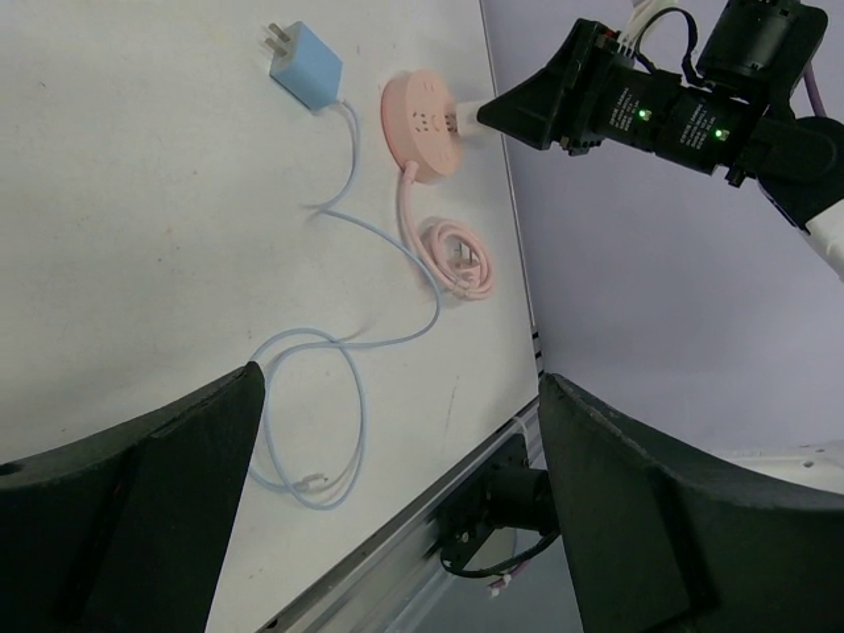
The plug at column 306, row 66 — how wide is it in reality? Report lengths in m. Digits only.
0.046
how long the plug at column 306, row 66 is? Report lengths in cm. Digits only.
6.7
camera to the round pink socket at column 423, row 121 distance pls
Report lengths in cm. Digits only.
47.8
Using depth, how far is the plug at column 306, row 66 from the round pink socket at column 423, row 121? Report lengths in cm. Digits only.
14.6
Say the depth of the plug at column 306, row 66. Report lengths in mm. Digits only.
358
